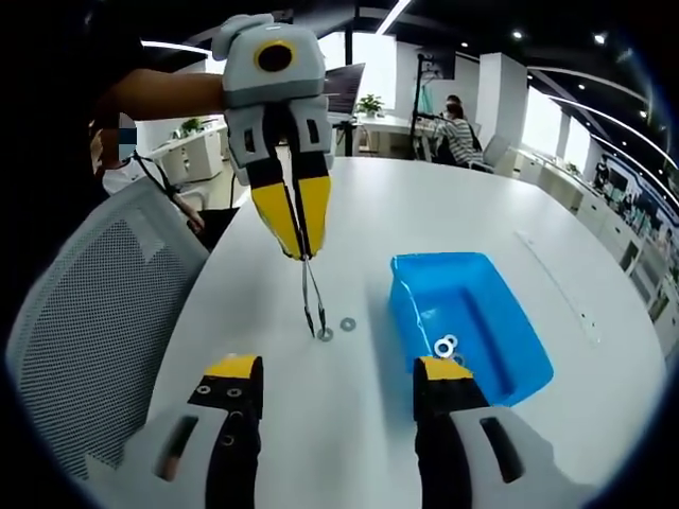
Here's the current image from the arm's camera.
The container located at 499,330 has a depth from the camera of 19 cm.
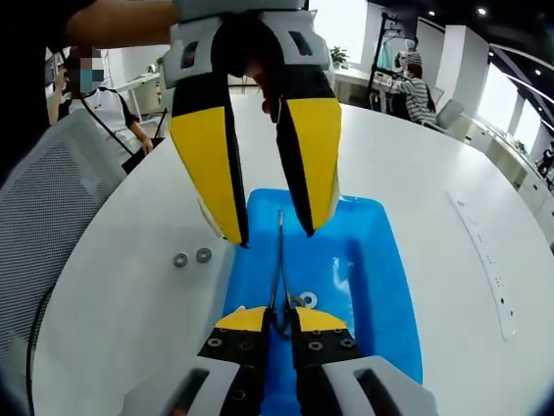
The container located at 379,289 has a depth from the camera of 15 cm.
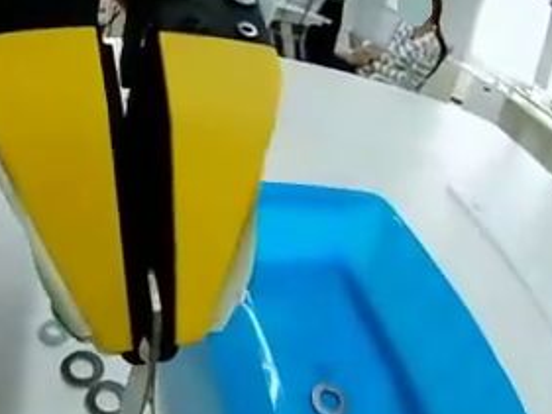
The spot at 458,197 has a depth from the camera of 46 cm.
